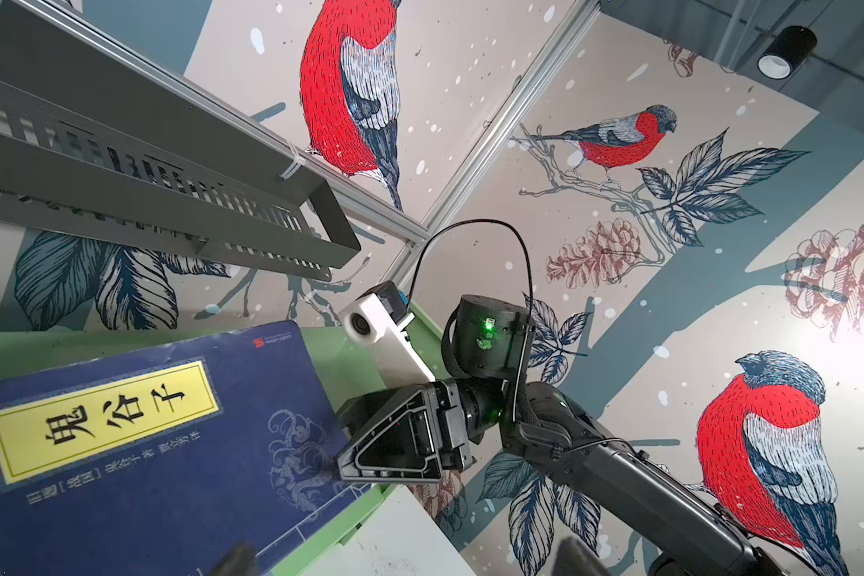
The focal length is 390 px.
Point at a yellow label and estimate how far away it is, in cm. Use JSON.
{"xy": [46, 433], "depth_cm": 17.9}
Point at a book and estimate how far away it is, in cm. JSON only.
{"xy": [139, 459], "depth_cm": 20.0}
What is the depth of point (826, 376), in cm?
59.9
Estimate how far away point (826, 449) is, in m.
0.60
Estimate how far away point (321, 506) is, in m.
0.26
